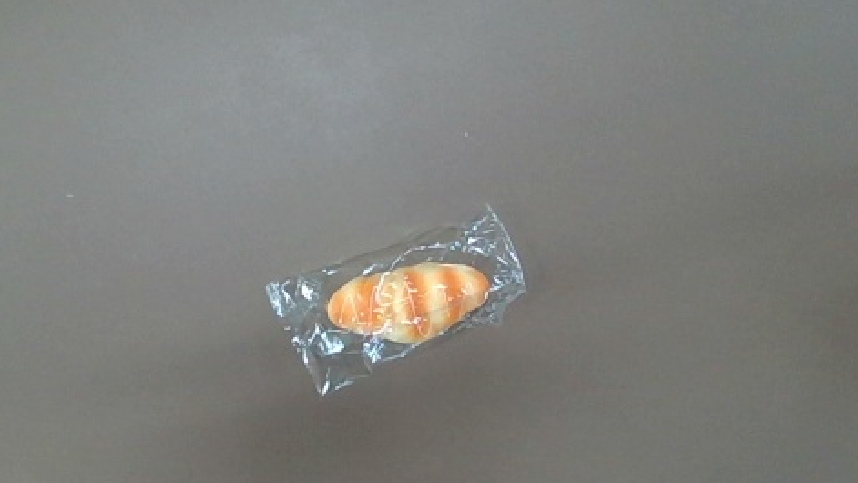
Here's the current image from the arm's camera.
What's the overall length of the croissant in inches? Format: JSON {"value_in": 5.1}
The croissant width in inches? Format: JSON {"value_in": 2.3}
